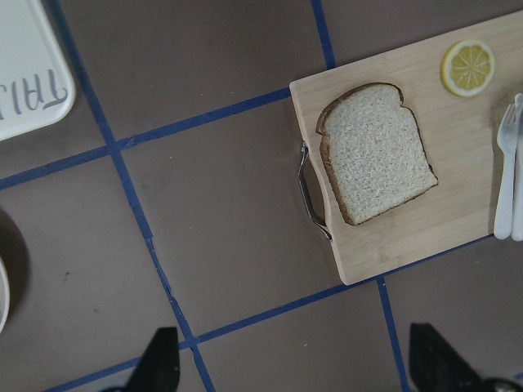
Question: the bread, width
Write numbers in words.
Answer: One hundred four millimetres.

